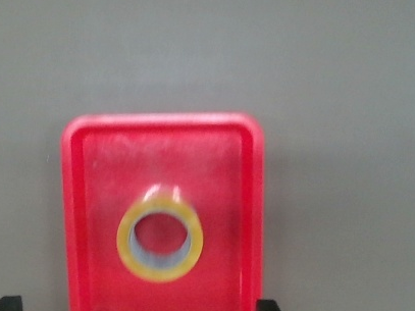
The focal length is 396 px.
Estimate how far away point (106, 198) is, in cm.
55.4
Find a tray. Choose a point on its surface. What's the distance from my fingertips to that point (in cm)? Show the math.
Where the fingertips would meet: pixel (142, 308), depth ≈ 16.4 cm
Tray: pixel (91, 224), depth ≈ 55.9 cm
Ahead = object depth - fingertip depth = 55.9 - 16.4 = 39.5 cm
Right of the fingertips ≈ -9.9 cm
Down from the fingertips ≈ 2.5 cm
Total distance = sqrt(ahead^2 + right^2 + down^2) = sqrt(39.5^2 + (-9.9)^2 + 2.5^2) = 40.8 cm
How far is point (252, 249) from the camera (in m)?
0.535
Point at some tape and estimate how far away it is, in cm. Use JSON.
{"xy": [160, 243], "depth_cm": 56.1}
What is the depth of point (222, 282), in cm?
56.7
